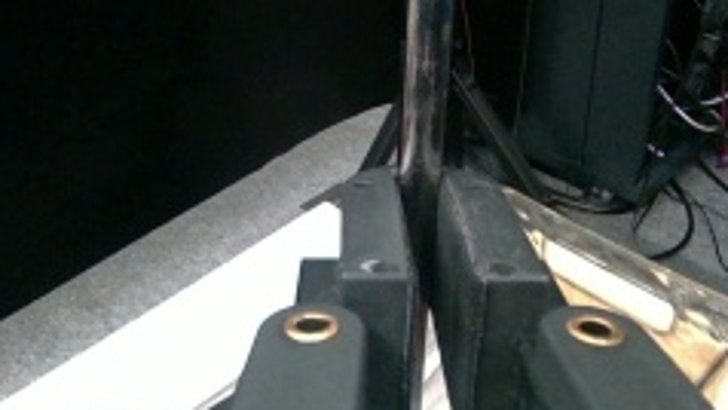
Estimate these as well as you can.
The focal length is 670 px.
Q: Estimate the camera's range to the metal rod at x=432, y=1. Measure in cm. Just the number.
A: 9.8
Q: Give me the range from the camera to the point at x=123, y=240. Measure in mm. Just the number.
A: 1363
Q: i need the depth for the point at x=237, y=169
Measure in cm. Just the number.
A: 149.0
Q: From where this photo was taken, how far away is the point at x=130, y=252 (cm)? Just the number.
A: 144.6
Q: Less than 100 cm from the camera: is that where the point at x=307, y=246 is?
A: yes
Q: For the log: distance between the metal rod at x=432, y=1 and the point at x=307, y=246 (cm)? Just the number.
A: 40.5
